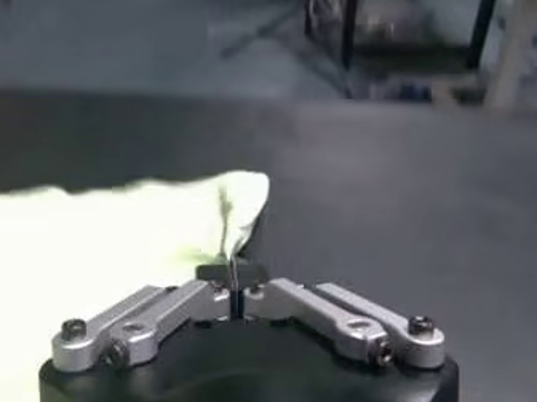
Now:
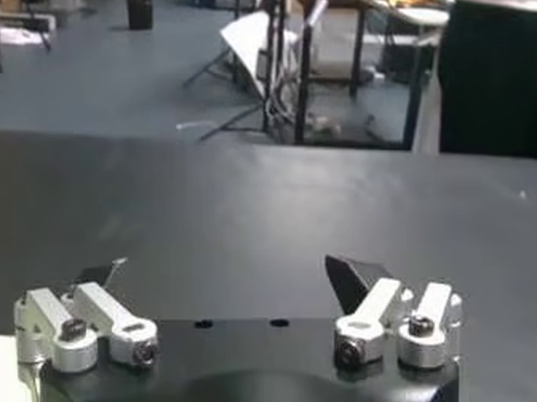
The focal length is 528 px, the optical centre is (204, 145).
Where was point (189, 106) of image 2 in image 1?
[222, 7]
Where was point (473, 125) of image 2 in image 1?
out of view
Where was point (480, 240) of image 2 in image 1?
out of view
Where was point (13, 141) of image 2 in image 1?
out of view
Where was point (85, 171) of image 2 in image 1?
out of view
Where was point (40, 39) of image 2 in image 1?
out of view
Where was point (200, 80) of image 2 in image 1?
out of view
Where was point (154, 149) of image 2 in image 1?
[122, 120]
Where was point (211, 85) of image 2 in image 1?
out of view
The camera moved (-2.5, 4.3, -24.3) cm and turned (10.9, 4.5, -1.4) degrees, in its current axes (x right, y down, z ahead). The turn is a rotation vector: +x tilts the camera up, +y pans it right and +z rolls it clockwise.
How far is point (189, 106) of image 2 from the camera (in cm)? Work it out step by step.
In image 1: (222, 7)
Lens distortion: small
Without the rotation = (222, 7) rotated by (-10.9, -4.5, 1.4) degrees = (183, 110)
Parallax in x = 183 - 189 = -6 px, too small to triangulate
Depth by eye ≈ 318.7 cm
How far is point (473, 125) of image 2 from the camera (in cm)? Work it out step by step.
In image 1: out of view, so can't triangulate
Depth by eye ≈ 83.6 cm
